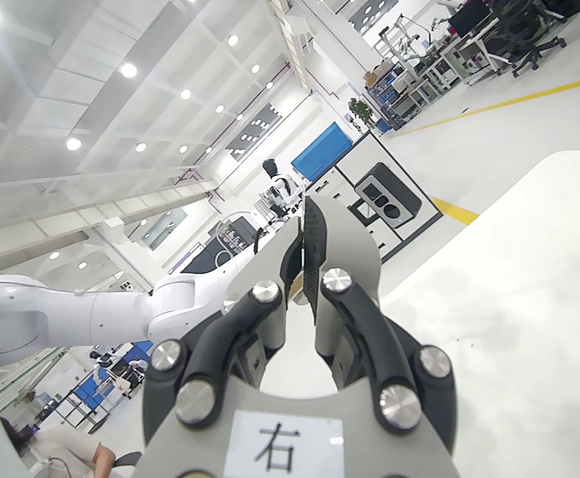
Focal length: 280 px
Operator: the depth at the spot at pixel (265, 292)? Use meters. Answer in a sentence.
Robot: Relative to the camera, the spot at pixel (265, 292) sits at a depth of 0.09m.
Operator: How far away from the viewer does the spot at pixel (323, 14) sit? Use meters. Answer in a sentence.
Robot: The range from the camera to the spot at pixel (323, 14) is 4.24m.
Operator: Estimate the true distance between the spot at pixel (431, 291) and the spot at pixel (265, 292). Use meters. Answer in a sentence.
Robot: The distance of the spot at pixel (431, 291) from the spot at pixel (265, 292) is about 0.46m.
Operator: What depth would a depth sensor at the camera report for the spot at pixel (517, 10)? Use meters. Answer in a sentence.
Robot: Measured from the camera, the spot at pixel (517, 10) is 2.93m away.
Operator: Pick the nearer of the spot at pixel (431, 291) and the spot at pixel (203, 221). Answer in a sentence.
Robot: From the camera's viewpoint, the closer of the spot at pixel (431, 291) and the spot at pixel (203, 221) is the spot at pixel (431, 291).
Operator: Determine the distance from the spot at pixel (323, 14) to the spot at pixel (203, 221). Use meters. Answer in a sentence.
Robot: From the spot at pixel (323, 14) to the spot at pixel (203, 221) it is 4.43m.
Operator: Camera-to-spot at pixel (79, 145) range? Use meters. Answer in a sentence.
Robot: In this image, the depth of the spot at pixel (79, 145) is roughly 3.52m.
